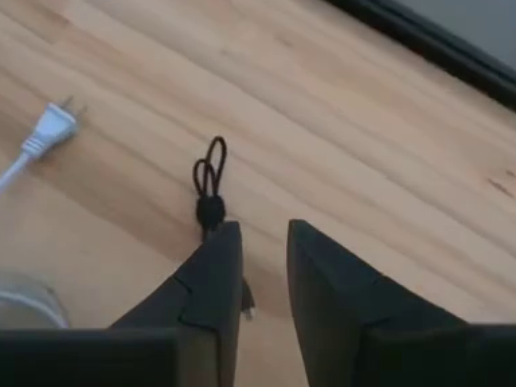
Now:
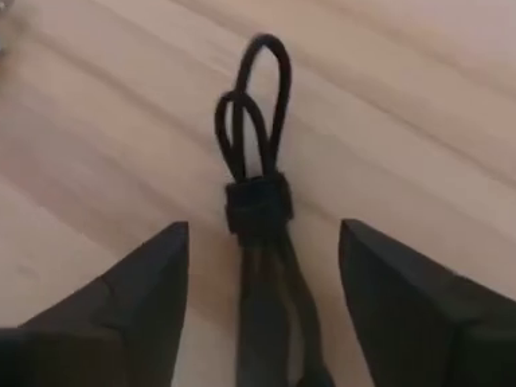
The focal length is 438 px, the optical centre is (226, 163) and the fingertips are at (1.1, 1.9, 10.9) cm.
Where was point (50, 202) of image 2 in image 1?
[102, 212]
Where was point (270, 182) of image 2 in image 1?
[218, 197]
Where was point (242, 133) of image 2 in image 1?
[206, 177]
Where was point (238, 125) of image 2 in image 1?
[205, 174]
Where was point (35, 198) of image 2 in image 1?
[93, 210]
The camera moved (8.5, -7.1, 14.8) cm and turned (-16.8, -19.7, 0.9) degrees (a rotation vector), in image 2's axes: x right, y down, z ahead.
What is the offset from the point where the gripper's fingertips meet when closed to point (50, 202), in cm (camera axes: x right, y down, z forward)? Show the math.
Match in image 1: (102, 212)
Lens distortion: small
Without the rotation = (102, 212) rotated by (16.8, 19.7, -0.9) degrees = (256, 82)
Parallax in x = 256 - 50 = 206 px
Pixels from centre = 256 - 226 = 30 px
Depth = (focal length * move right - pixels from centre * move ahead) / parallax = (438 * 8.5 - 30 * 14.8) / 206 = (3723 - 444) / 206 = 3279 / 206 = 15.9 cm
Right of the camera = (x - centre x) * depth / focal length = (50 - 226) * 15.9 / 438 = -6.4 cm
Down from the camera = (y - centre y) * depth / focal length = (202 - 163) * 15.9 / 438 = 1.4 cm
Offset = (right, down, depth) - fingertips = (-6.4, 1.4, 15.9) - (1.1, 1.9, 10.9) = (-7.5, -0.5, 5.0) cm
Between the fingers? no
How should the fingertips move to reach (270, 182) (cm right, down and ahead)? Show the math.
Match in image 1: (218, 197)
Lens distortion: small
Without the rotation = (218, 197) rotated by (16.8, 19.7, -0.9) degrees = (376, 63)
Parallax in y = 63 - 182 = -119 px
Pixels from centre = 63 - 163 = -100 px
Depth = (focal length * move down - pixels from centre * move ahead) / parallax = (438 * (-7.1) - (-100) * 14.8) / (-119) = (-3109.8 - (-1480)) / (-119) = -1629.8 / (-119) = 13.7 cm
Right of the camera = (x - centre x) * depth / focal length = (270 - 226) * 13.7 / 438 = 1.4 cm
Down from the camera = (y - centre y) * depth / focal length = (182 - 163) * 13.7 / 438 = 0.6 cm
Offset = (right, down, depth) - fingertips = (1.4, 0.6, 13.7) - (1.1, 1.9, 10.9) = (0.3, -1.3, 2.8) cm
Between the fingers? no
